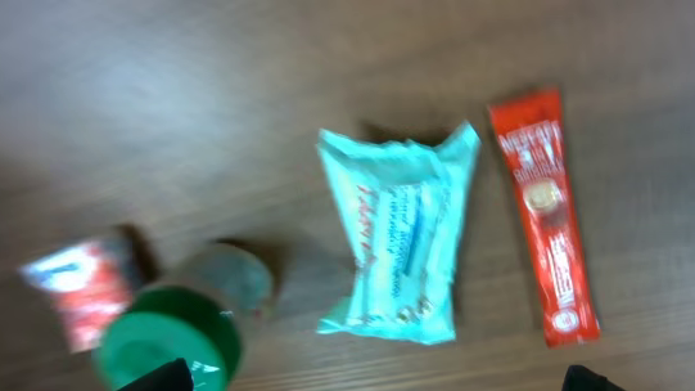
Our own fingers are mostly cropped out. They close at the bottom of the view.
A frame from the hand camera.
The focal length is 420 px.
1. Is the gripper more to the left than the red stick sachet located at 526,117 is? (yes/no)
Yes
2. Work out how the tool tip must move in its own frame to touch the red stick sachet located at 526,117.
Right 0.077 m, up 0.035 m, forward 0.148 m
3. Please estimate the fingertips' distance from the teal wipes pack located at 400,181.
Around 0.125 m
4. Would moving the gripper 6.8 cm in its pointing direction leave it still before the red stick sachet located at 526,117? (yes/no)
Yes
